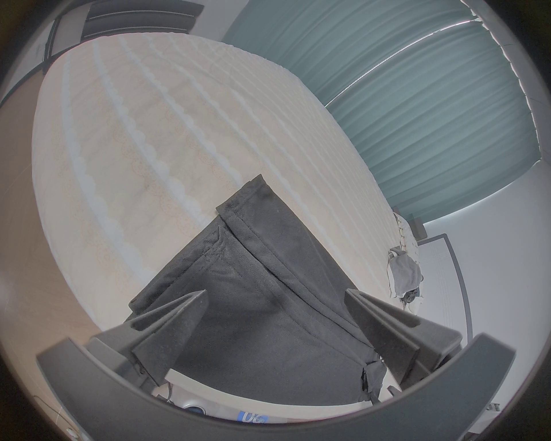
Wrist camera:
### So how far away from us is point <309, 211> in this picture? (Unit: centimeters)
Maybe 27.5 cm.

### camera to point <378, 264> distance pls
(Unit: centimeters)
Maybe 44.9 cm.

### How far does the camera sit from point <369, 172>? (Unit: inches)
Point <369, 172> sits about 39.4 in away.

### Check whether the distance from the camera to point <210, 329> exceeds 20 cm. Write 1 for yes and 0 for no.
0

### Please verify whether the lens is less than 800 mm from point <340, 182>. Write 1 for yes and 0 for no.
1

